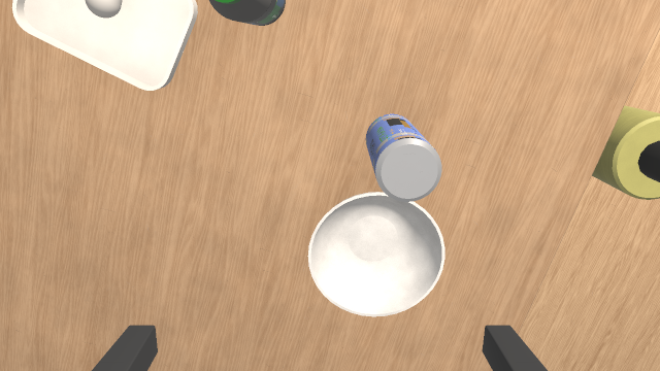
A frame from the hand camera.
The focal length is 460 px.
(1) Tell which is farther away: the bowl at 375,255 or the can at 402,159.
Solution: the bowl
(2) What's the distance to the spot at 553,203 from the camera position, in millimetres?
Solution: 514 mm
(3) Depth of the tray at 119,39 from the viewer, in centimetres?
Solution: 46.4 cm
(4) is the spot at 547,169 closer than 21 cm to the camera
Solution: no
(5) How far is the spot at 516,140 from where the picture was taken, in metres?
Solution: 0.493 m
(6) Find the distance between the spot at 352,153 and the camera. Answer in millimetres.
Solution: 499 mm
